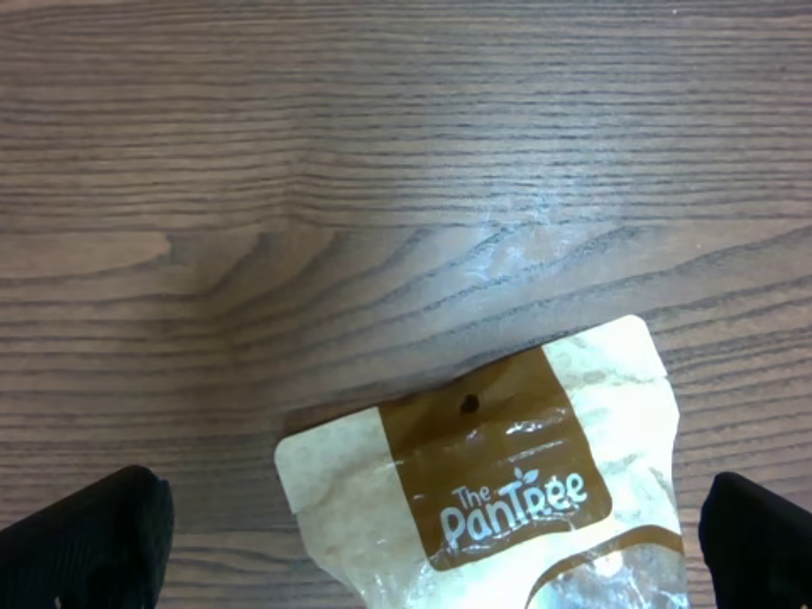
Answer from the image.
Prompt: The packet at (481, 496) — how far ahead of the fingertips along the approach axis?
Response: ~7.8 cm

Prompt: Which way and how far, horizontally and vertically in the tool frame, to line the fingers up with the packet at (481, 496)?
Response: right by 2.1 cm / down by 7.8 cm

